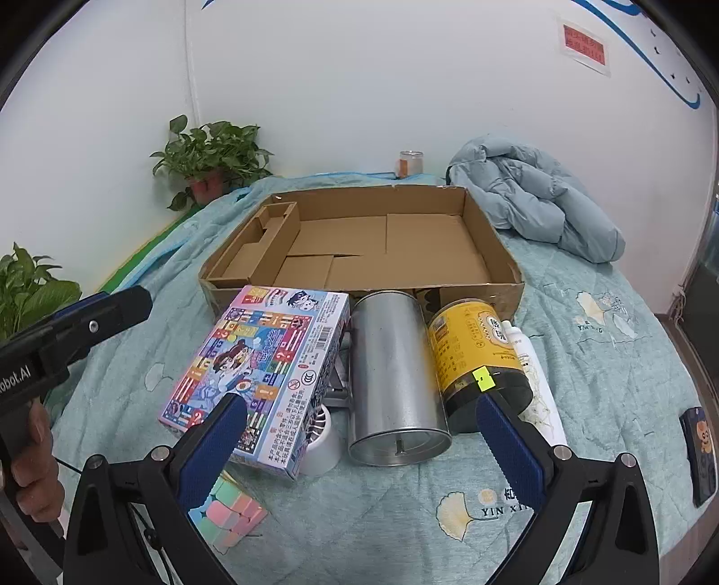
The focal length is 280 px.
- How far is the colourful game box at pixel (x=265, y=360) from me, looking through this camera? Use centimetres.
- 21.9 cm.
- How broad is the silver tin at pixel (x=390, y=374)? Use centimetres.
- 7.5 cm.
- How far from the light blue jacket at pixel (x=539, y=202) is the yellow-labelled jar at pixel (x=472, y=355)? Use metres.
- 0.463 m.
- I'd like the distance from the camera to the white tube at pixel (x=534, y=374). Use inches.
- 9.3 in.
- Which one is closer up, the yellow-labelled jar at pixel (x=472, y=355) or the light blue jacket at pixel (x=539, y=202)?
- The yellow-labelled jar.
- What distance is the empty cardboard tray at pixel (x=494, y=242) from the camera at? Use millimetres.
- 375 mm.
